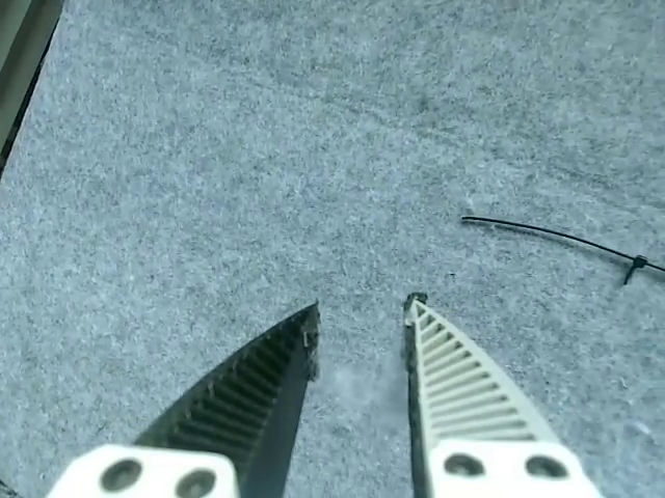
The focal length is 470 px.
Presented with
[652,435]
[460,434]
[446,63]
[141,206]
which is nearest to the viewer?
[460,434]

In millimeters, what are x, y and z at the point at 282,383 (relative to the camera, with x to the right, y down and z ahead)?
(-11, 30, 106)

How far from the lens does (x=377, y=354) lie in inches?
9.26

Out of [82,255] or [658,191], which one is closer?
[658,191]

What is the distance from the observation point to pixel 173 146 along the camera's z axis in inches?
11.14

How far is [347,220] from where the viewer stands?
0.245 metres

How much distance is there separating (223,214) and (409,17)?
0.476ft

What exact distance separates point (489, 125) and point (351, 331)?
0.122 meters

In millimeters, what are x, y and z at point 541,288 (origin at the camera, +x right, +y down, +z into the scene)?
(95, 18, 213)

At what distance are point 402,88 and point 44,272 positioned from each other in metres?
0.254

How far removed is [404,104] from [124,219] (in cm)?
18.2

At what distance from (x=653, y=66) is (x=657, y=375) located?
13.3 cm

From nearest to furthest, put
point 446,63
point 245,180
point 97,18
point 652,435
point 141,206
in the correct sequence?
1. point 652,435
2. point 446,63
3. point 245,180
4. point 141,206
5. point 97,18

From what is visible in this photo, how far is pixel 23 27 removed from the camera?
321 millimetres

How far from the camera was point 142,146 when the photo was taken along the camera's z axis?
0.951ft

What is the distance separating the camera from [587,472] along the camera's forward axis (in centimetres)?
20.2

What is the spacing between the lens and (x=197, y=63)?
28.2cm

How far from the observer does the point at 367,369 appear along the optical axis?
0.775 ft

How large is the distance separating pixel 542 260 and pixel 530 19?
11.5 cm

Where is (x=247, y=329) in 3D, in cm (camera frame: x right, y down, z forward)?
(-4.7, 4.4, 25.9)

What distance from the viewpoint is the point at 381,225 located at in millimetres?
239

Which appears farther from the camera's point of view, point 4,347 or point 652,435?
point 4,347
